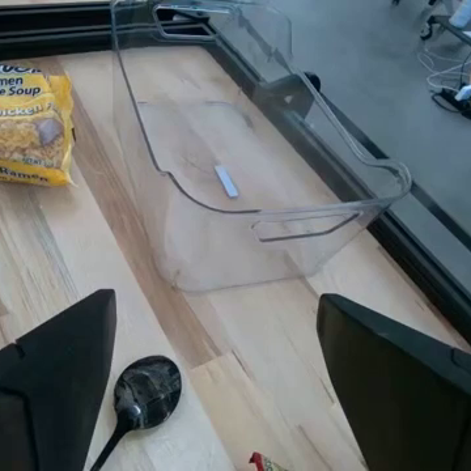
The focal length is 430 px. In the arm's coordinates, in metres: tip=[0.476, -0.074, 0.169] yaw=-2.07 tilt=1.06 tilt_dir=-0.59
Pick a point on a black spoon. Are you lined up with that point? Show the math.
Black spoon: pixel (144, 390)
Where the gripper would land, going straight down: (142, 464)
Error right in the picture ~ -0.003 m
Error up in the picture ~ 0.038 m
Picture right, in the arm's axes = (cos(yaw), sin(yaw)) = (cos(-2.07), sin(-2.07)) = (-0.479, -0.878)
Picture up, in the arm's axes = (-sin(yaw), cos(yaw)) = (0.878, -0.479)
Move = error right * picture right + error up * picture up = -0.003 * (-0.479, -0.878) + 0.038 * (0.878, -0.479) = (0.035, -0.016) m
New position = tip + move = (0.476, -0.074) + (0.035, -0.016) = (0.511, -0.090) m
Distance to move = sqrt(0.035**2 + (-0.016)**2) = 0.038 m
Lined up (within 0.02 m)? 0.038 >= 0.02, so no
